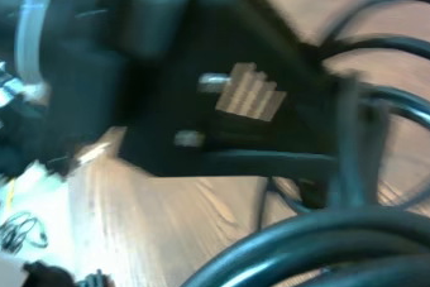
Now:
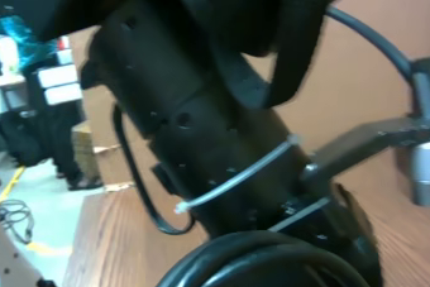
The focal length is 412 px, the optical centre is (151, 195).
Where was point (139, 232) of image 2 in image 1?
[125, 185]
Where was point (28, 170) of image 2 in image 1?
[19, 179]
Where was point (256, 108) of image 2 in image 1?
moved
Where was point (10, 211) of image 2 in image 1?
[18, 224]
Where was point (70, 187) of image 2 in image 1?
[62, 179]
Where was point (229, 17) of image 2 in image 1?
moved
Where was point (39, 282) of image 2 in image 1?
[25, 267]
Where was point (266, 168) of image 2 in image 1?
moved
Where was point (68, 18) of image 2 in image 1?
moved
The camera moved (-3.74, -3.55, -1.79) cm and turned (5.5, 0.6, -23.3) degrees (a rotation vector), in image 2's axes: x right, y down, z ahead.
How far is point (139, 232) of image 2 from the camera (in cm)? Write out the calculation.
In image 1: (125, 185)
Lens distortion: small
Without the rotation = (125, 185) rotated by (-5.5, -0.6, 23.3) degrees = (119, 213)
Parallax in x = 119 - 139 = -20 px
Pixels from centre = 119 - 151 = -32 px
Depth = (focal length × move right - pixels from centre × move ahead) / parallax = (412 × (-3.74) - (-32) × (-1.79)) / (-20) = (-1540.88 - 57.28) / (-20) = -1598.16 / (-20) = 79.9 cm
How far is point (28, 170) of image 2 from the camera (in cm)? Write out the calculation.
In image 1: (19, 179)
Lens distortion: small
Without the rotation = (19, 179) rotated by (-5.5, -0.6, 23.3) degrees = (24, 166)
Parallax in x = 24 - 28 = -4 px, too small to triangulate
Depth by eye ≈ 388.4 cm
